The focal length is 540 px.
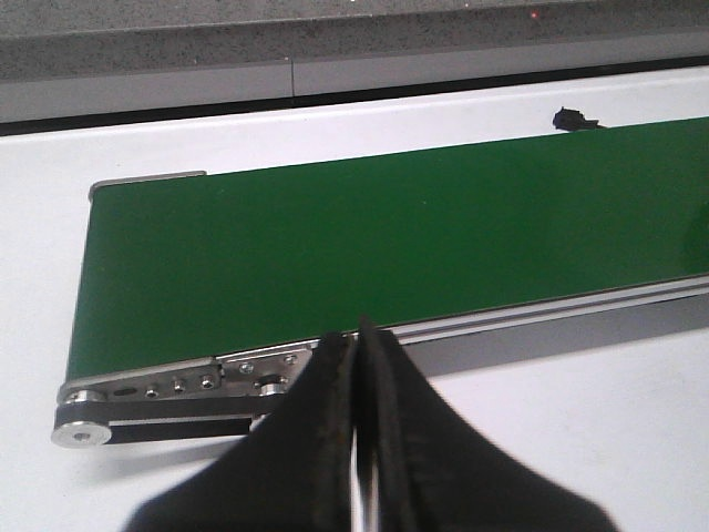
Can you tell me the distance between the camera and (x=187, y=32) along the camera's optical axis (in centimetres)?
48.1

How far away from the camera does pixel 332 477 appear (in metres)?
0.067

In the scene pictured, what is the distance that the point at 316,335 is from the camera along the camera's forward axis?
307mm

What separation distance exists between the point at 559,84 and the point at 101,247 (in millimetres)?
502

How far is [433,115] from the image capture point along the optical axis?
1.850 feet

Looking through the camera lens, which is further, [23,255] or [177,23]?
[177,23]

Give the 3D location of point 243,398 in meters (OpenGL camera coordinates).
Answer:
(-0.062, -0.087, -0.301)

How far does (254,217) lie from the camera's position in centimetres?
36.5

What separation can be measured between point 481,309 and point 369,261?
7.5cm

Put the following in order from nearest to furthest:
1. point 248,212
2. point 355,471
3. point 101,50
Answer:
point 355,471, point 248,212, point 101,50

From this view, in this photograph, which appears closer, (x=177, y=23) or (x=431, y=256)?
(x=431, y=256)

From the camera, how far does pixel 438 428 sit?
7.8 centimetres

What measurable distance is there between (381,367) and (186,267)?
25.9 cm

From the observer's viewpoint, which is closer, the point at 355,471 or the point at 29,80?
the point at 355,471

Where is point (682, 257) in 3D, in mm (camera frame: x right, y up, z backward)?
(209, -10, -350)

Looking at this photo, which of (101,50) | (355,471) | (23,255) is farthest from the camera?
(101,50)

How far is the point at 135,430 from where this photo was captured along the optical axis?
28.9cm

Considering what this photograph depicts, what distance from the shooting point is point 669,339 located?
0.391 meters

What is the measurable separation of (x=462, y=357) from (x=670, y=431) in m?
0.135

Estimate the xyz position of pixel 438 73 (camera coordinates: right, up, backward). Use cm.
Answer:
(8.7, 17.7, -57.6)

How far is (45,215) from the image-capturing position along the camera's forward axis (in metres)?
0.453

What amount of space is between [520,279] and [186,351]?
200 millimetres

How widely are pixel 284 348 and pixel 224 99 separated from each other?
1.088ft
